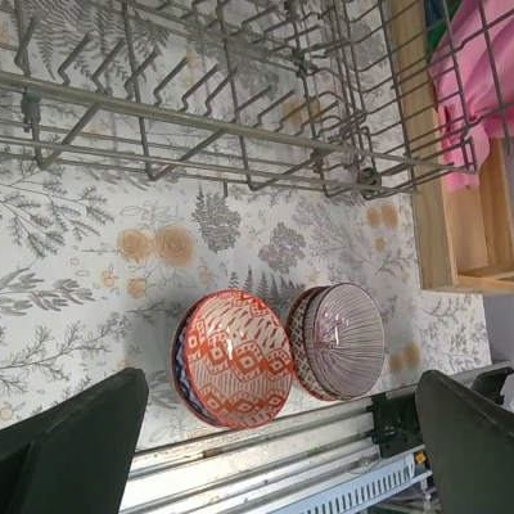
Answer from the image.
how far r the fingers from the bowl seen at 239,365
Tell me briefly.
Around 0.324 metres, I'd say.
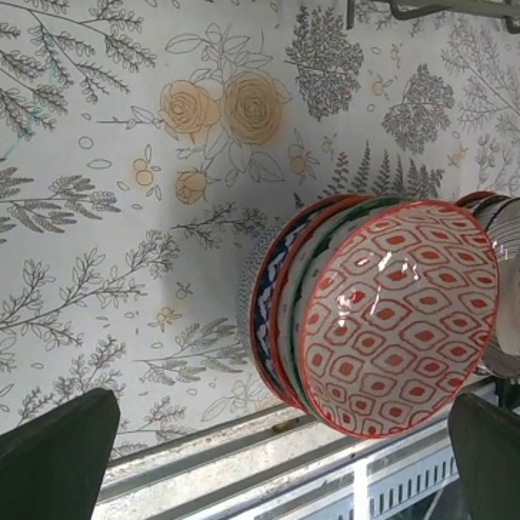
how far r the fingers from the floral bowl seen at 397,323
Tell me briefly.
Around 0.178 metres, I'd say.
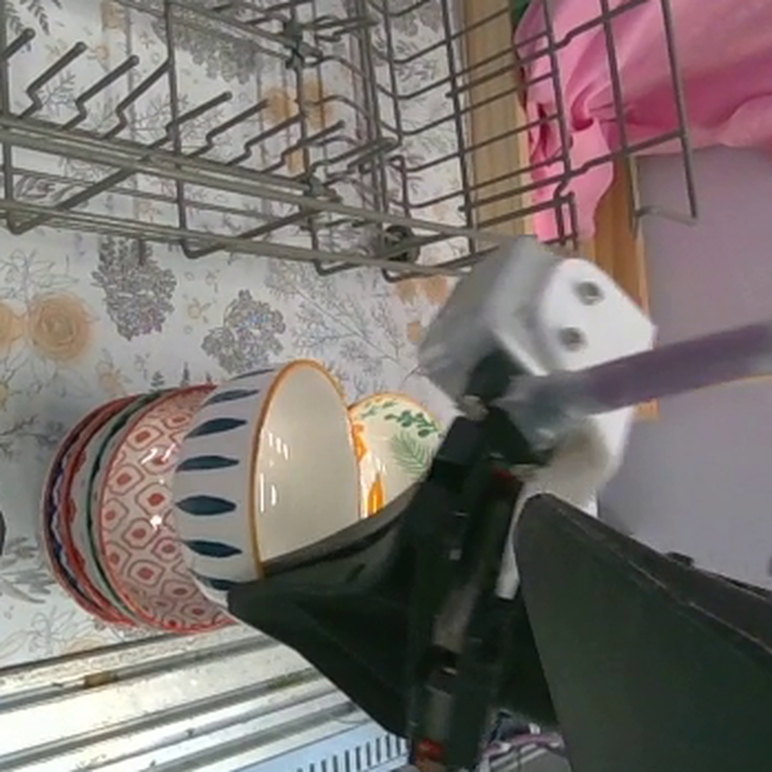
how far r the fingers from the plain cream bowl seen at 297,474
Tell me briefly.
Around 0.243 metres, I'd say.
